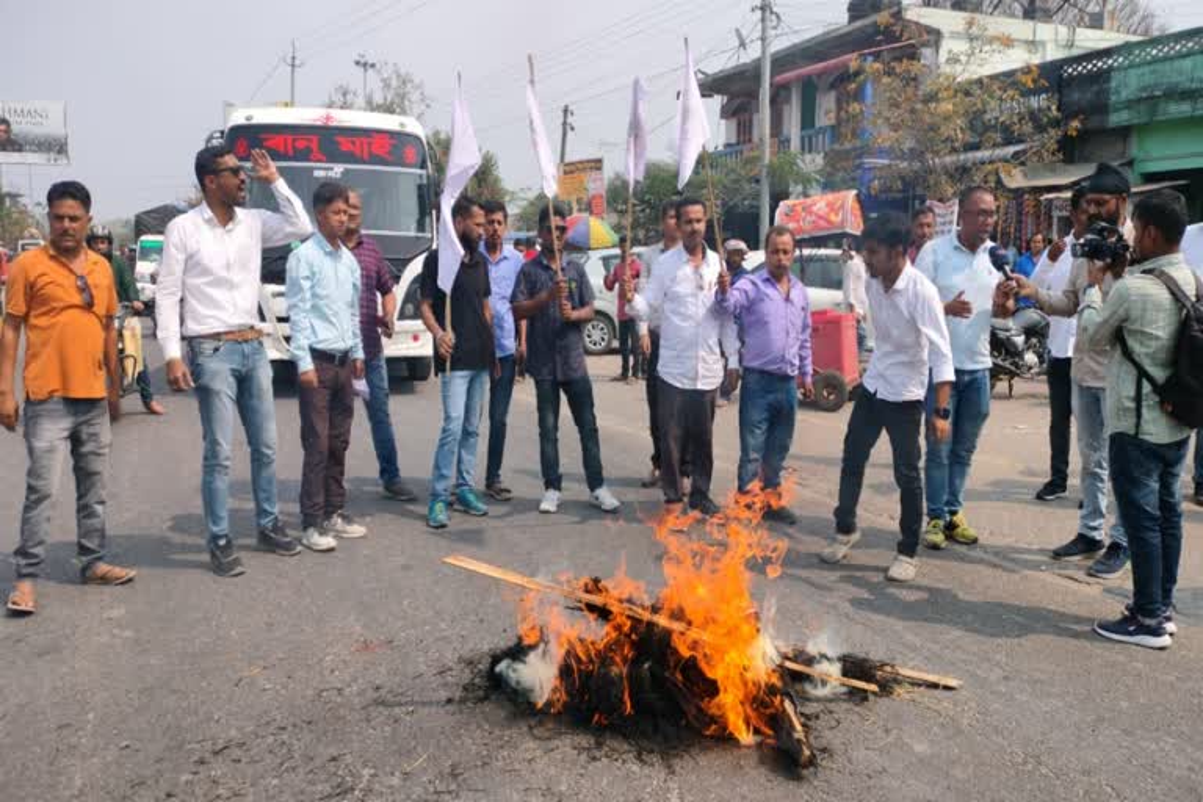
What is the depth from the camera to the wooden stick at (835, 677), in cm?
328.3
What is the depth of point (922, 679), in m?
3.410
